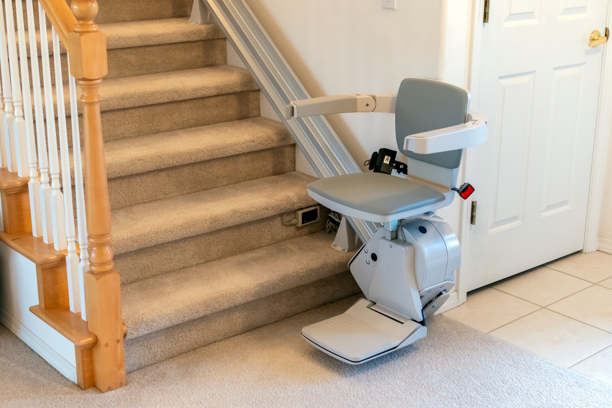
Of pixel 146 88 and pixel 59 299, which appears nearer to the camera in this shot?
pixel 59 299

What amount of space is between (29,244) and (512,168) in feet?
6.14

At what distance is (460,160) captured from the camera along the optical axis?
2.07 meters

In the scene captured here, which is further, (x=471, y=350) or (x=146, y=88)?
(x=146, y=88)

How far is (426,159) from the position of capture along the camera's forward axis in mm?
2172

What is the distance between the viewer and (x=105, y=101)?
99.8 inches

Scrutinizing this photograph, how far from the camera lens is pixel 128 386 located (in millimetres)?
2012

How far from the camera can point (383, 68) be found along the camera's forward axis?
2410mm

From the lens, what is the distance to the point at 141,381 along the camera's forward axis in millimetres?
2039

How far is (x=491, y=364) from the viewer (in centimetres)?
214

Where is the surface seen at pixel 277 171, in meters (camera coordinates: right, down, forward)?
(-0.13, -0.15, 2.88)

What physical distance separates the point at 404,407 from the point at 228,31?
6.25ft

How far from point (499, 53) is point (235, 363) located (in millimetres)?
1502

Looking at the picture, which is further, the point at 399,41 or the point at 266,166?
the point at 266,166

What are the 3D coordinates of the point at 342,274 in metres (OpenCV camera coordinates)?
(0.15, 0.29, 2.58)

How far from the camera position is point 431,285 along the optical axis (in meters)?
2.14

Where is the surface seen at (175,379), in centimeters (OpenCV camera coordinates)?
(-42, 57, 205)

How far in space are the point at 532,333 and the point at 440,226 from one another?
586 mm

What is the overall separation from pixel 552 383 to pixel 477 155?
89 centimetres

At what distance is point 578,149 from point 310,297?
1401 mm

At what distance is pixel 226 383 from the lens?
204 centimetres
